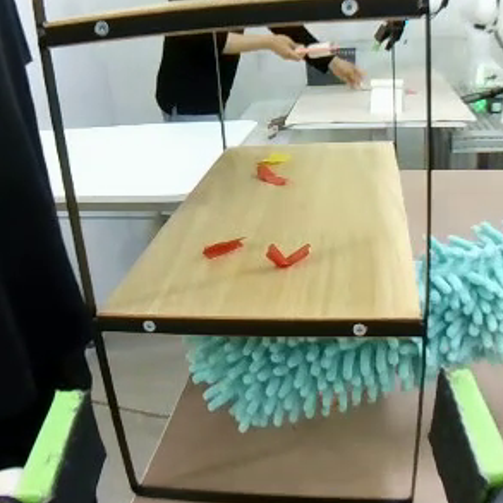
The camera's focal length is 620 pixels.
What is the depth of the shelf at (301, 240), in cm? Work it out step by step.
Physical span ≈ 19.5 cm
Edges: (152, 242), (410, 239)
Apparent span = sqrt((410 - 152)^2 + (242 - 239)^2) = 258 px
Depth = focal length * physical span / apparent span = 620 * 19.5 / 258 = 46.9 cm
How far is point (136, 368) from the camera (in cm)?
222.1
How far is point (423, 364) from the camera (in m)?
0.38
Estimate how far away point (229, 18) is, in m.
0.30
